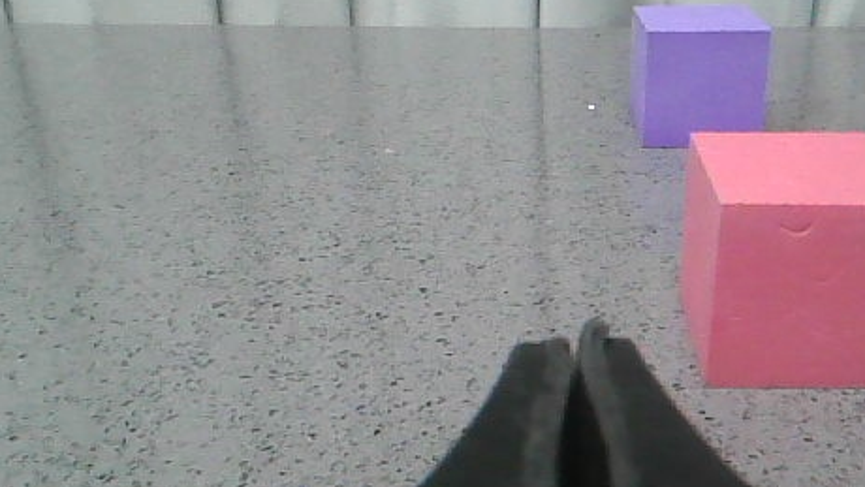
### The pink-red cube located at (809, 228) would end up on which side, right or left, if the picture were turned through 180°?
Left

### Suppose a sound pulse were emitted from the camera. Which would it hit later, the pink-red cube located at (809, 228) or the purple cube located at (702, 59)?
The purple cube

### Would the test x > width / 2 evaluate to true for the pink-red cube located at (809, 228)?
Yes

### To keep the purple cube located at (702, 59) in the shot while discarding one half, left or right, which half goes?
Left

### Calling sorted(objects, key=lambda o: o.y) on pixel coordinates with y pointing down, which is first, the purple cube located at (702, 59) or the pink-red cube located at (809, 228)?
The purple cube

